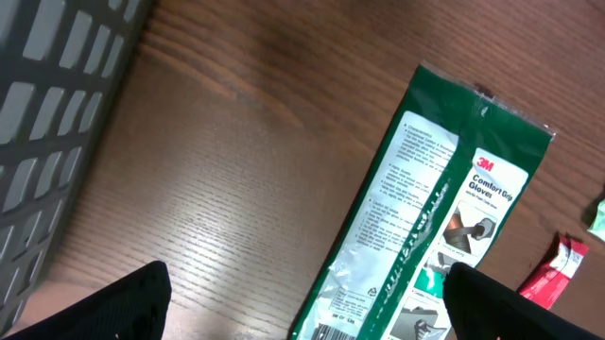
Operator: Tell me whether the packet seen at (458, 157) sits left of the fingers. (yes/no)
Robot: No.
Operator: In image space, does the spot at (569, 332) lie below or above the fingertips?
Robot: Below.
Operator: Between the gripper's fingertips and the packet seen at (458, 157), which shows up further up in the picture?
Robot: The packet seen at (458, 157).
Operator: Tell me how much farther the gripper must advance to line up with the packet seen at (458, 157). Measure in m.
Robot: About 0.163 m.
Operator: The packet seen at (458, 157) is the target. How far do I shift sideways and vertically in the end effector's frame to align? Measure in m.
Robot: Right by 0.128 m, down by 0.030 m.
